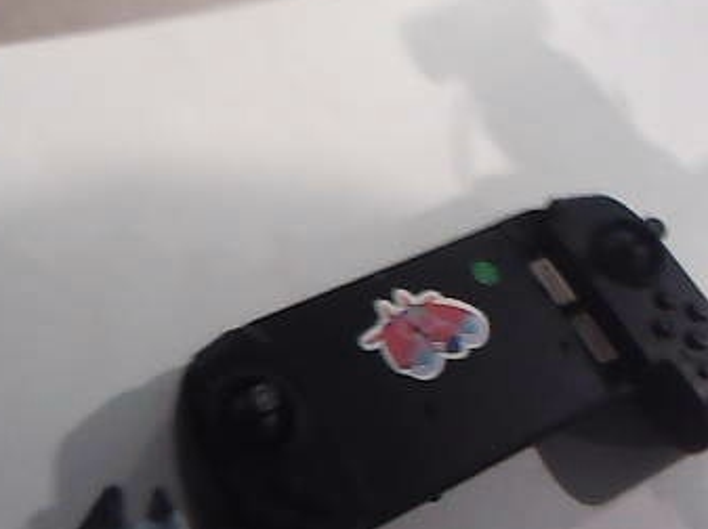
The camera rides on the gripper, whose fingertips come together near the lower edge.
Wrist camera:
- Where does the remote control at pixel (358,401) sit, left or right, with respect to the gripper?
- Right
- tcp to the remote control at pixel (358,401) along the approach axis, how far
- 18.9 cm
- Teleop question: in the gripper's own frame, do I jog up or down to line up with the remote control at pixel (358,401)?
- Down
